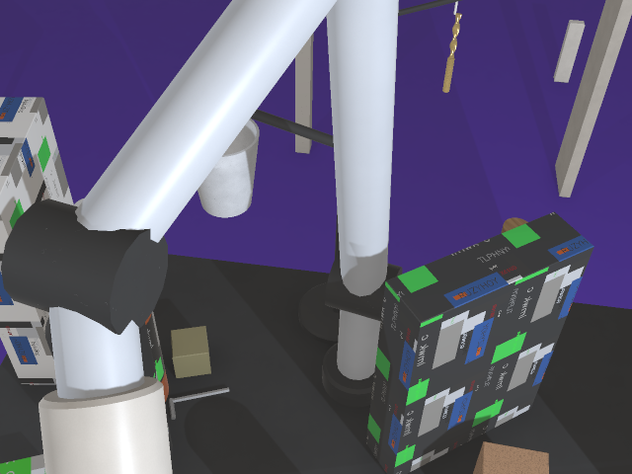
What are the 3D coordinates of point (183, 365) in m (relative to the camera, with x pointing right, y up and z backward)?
(-0.161, -0.156, -0.903)

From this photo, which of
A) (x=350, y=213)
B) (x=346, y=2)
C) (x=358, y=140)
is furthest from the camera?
(x=350, y=213)

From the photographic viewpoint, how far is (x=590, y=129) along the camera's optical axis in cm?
236.6

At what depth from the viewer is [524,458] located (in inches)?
29.89

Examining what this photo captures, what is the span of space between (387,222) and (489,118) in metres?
2.342

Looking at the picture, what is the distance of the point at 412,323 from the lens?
648 millimetres

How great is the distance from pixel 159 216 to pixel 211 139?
0.169ft

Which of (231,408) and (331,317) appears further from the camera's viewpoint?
(331,317)

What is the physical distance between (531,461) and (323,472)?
22.6 centimetres

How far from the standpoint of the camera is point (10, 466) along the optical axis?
801mm

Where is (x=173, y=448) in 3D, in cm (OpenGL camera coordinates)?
(-16.3, -24.1, -85.0)

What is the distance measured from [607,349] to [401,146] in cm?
186.0

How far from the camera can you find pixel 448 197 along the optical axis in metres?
2.560

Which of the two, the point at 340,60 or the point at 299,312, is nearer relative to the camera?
the point at 340,60

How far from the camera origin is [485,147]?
9.068 ft

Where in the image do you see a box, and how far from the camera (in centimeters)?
(470, 340), 70.0 centimeters

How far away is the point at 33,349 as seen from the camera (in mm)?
859

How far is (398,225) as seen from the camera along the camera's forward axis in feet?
8.047
